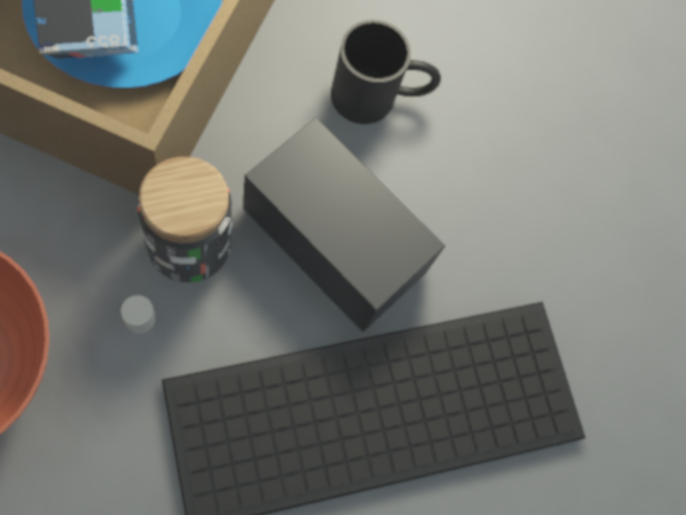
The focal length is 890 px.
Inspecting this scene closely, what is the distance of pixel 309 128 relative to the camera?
794mm

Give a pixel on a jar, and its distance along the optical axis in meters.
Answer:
[186,219], 0.710 meters

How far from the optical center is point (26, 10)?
2.812 ft

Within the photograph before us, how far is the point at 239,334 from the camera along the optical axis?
0.81 meters

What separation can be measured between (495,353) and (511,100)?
274 mm

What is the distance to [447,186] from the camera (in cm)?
88.0

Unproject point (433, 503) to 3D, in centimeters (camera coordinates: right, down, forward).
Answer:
(7.9, 21.4, 78.0)

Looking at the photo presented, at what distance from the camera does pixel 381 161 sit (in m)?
0.88

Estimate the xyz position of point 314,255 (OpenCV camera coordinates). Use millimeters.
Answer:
(-25, -2, 774)

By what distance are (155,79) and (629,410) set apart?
1.784ft

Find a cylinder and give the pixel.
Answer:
[138,313]

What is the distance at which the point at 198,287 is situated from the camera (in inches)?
32.09

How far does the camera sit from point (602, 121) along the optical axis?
0.93 meters

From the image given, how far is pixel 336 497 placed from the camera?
2.503 feet
